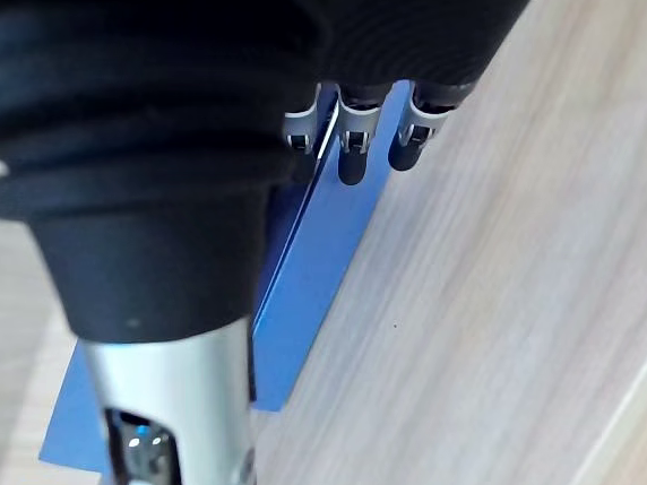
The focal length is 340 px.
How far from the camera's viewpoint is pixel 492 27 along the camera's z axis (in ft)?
0.215

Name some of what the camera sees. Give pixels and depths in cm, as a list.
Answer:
- blue folder (315,257): 19.8 cm

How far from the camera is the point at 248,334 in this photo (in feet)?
0.212

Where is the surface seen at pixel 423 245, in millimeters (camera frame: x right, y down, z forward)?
(51, 2, 178)

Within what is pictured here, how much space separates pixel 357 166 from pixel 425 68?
96 mm

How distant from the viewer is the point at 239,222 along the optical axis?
48 millimetres

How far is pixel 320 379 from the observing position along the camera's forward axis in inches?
8.47

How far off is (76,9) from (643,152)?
15.2 cm

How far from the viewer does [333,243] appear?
201mm

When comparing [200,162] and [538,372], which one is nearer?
[200,162]

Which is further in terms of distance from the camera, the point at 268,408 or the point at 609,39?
the point at 268,408

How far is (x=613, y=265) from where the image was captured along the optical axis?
0.374 feet

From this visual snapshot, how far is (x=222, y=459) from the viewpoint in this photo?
0.060 metres

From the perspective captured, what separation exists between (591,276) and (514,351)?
0.036 m

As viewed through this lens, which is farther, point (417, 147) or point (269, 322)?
point (269, 322)

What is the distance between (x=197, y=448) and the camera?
0.189 ft

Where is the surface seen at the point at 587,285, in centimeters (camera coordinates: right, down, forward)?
(8.8, 1.5, 11.8)

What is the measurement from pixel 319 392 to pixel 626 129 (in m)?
0.193
